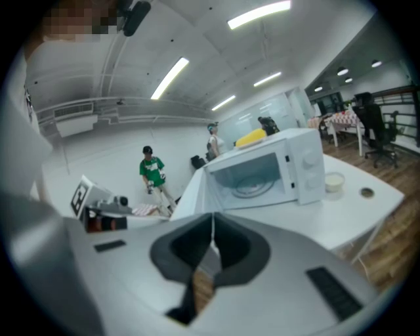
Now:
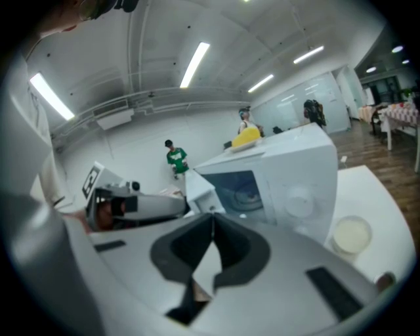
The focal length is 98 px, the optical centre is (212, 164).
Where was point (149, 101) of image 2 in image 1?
[115, 109]
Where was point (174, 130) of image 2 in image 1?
[139, 143]
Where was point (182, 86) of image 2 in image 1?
[153, 97]
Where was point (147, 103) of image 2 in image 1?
[113, 111]
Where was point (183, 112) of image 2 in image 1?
[148, 125]
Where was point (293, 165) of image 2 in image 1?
[302, 140]
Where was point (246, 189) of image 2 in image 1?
[246, 183]
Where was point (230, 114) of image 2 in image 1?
[193, 130]
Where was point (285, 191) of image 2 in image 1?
[300, 155]
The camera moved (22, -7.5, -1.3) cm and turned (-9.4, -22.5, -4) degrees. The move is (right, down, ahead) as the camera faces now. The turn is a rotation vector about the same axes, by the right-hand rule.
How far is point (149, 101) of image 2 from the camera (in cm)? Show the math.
In image 1: (115, 109)
Lens distortion: too large to triangulate
Estimated depth: about 216.0 cm
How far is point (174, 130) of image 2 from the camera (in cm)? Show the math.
In image 1: (139, 143)
Lens distortion: too large to triangulate
Estimated depth: about 307.6 cm
